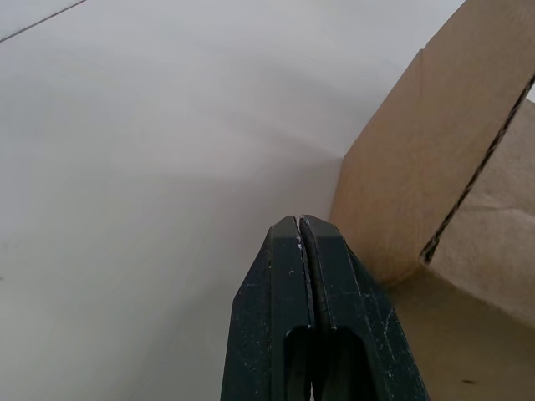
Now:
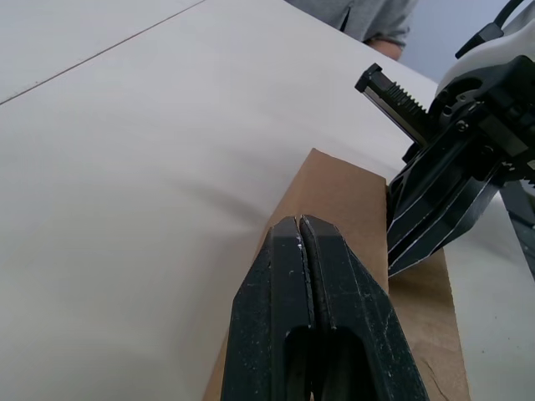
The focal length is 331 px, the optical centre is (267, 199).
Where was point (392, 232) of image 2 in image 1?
moved
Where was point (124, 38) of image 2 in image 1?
out of view
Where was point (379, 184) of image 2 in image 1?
moved
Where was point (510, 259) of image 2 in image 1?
out of view
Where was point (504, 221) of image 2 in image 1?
out of view
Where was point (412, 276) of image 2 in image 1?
moved
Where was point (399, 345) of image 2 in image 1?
on the gripper
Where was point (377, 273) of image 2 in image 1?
on the gripper
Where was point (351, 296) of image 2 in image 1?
on the gripper
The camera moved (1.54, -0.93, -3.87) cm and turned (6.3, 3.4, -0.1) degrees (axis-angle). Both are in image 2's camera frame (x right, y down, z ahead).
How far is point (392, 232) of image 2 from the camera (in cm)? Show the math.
In image 1: it moved, so can't triangulate
Depth by eye: about 11.7 cm
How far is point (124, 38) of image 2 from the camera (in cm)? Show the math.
In image 1: out of view, so can't triangulate
Depth by eye: about 27.4 cm
